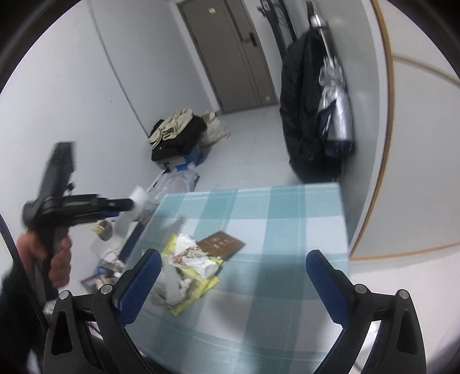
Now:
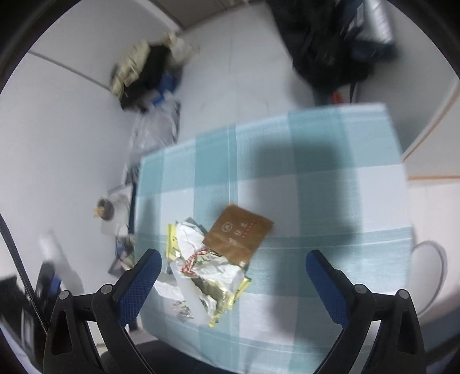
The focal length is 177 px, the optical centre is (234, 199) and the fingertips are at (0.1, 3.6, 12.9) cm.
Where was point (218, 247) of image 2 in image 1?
[205, 247]
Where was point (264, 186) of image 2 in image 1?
[245, 223]
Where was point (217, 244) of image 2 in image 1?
[205, 246]
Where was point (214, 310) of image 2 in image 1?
[185, 292]
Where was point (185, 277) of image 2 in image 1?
[174, 263]
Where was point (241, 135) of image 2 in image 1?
[239, 194]
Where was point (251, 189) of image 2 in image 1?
[236, 224]
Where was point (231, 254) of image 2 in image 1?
[213, 252]
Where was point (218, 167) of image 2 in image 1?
[219, 210]
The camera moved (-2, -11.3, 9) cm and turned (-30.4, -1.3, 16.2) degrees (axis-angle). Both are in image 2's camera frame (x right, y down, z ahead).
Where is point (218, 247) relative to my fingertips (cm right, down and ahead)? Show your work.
In image 1: (205, 247)
Lens distortion: small
Corrected for the turn = (205, 247) rotated by (30.4, 1.3, -16.2) degrees = (210, 158)
Shift in y = 158 - 247 = -89 px
Pixels from centre = 158 - 199 = -41 px
Depth = (focal length · move down - pixels from centre · move ahead) / shift = (177 · (-11.3) - (-41) · 9) / (-89) = (-2000.1 - (-369)) / (-89) = -1631.1 / (-89) = 18.3 cm
Right of the camera = (x - centre x) · depth / focal length = (218 - 234) · 18.3 / 177 = -1.7 cm
Down from the camera = (y - centre y) · depth / focal length = (247 - 199) · 18.3 / 177 = 5.0 cm
Offset = (right, down, depth) - fingertips = (-1.7, 5.0, 18.3) - (0.1, 3.6, 12.9) = (-1.8, 1.4, 5.4) cm
Would closing now pinch that exact spot? no
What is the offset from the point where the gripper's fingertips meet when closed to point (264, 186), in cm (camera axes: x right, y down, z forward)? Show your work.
In image 1: (245, 223)
Lens distortion: small
Corrected for the turn = (245, 223) rotated by (30.4, 1.3, -16.2) degrees = (243, 121)
Shift in y = 121 - 186 = -65 px
Pixels from centre = 121 - 199 = -78 px
Depth = (focal length · move down - pixels from centre · move ahead) / shift = (177 · (-11.3) - (-78) · 9) / (-65) = (-2000.1 - (-702)) / (-65) = -1298.1 / (-65) = 20.0 cm
Right of the camera = (x - centre x) · depth / focal length = (264 - 234) · 20.0 / 177 = 3.4 cm
Down from the camera = (y - centre y) · depth / focal length = (186 - 199) · 20.0 / 177 = -1.5 cm
Offset = (right, down, depth) - fingertips = (3.4, -1.5, 20.0) - (0.1, 3.6, 12.9) = (3.3, -5.1, 7.1) cm
Would closing now pinch that exact spot? no
